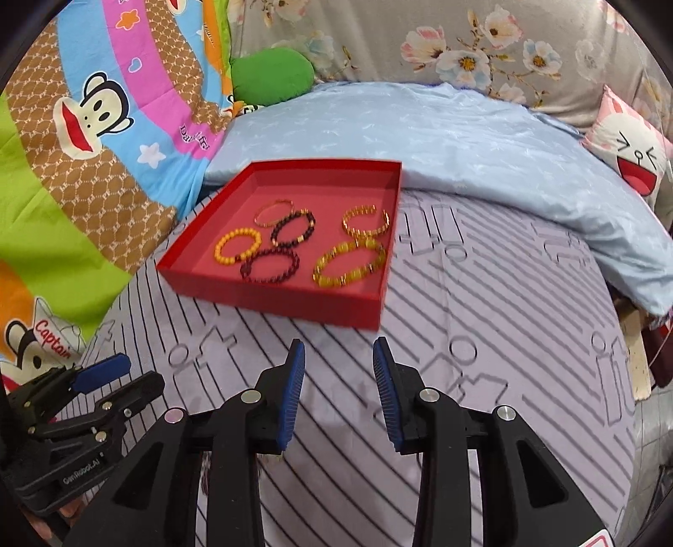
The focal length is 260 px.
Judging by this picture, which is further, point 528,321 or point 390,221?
point 390,221

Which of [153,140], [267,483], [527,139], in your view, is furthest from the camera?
[527,139]

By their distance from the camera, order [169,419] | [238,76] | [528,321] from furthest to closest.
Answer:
[238,76]
[528,321]
[169,419]

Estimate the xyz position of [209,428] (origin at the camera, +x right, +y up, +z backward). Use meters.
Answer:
(-0.041, -0.046, -0.066)

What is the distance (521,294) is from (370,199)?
0.751 feet

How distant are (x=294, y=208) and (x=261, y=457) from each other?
303 millimetres

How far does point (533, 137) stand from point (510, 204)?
43.6 cm

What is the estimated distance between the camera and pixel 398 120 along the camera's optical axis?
49.6 centimetres

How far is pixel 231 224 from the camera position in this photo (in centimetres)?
34.2

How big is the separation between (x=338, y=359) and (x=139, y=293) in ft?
0.918

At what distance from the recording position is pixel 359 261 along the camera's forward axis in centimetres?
26.9

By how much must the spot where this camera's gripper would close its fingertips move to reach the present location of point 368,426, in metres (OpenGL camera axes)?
(0.021, -0.067, -0.037)

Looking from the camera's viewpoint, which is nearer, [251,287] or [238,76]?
[251,287]

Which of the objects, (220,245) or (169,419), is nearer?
(169,419)

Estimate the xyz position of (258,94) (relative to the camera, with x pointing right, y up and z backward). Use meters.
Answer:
(-0.283, 0.678, -0.723)

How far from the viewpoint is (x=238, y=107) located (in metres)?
0.691

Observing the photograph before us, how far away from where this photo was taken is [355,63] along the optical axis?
76.2 centimetres

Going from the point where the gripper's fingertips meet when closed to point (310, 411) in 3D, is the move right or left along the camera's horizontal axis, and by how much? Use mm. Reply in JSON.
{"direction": "left", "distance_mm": 21}

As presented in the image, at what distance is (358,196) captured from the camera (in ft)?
1.156

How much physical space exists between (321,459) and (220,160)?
0.511 meters

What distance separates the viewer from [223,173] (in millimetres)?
409

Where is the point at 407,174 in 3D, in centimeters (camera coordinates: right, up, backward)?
(9.8, 15.3, -33.6)

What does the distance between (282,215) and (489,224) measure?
0.913 ft

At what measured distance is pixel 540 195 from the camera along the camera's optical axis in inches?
11.34

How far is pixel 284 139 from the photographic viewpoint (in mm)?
456

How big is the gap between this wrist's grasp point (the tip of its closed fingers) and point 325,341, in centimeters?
8.8

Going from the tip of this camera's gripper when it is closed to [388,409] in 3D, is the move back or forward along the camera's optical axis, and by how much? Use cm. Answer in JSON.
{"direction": "back", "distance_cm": 4.3}
